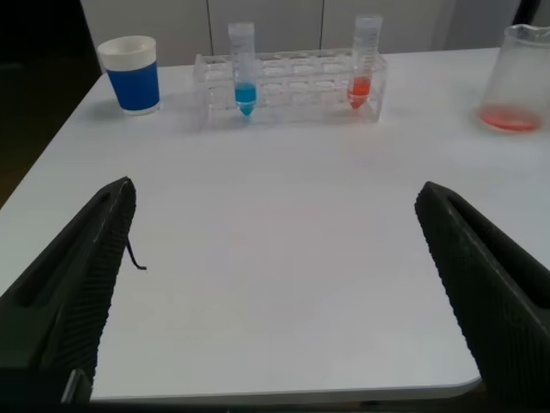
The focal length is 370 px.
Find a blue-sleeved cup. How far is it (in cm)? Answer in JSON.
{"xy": [126, 52], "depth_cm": 51.9}
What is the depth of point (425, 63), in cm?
62.0
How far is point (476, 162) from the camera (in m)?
0.406
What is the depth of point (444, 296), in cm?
28.3
